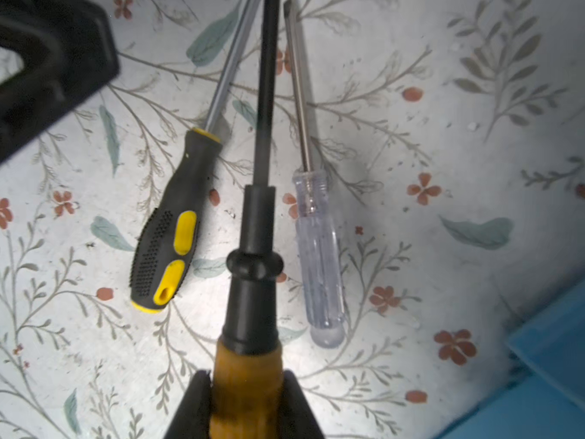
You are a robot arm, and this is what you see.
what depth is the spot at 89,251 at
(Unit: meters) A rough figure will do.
I'd say 0.15m.

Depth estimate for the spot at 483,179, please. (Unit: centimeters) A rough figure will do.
I'd estimate 14cm.

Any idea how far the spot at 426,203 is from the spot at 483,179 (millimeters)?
Looks like 23mm.

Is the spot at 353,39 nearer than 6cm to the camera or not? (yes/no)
no

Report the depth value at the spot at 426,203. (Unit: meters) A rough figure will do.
Looks like 0.14m.

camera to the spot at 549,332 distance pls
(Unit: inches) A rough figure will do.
Roughly 5in from the viewpoint.

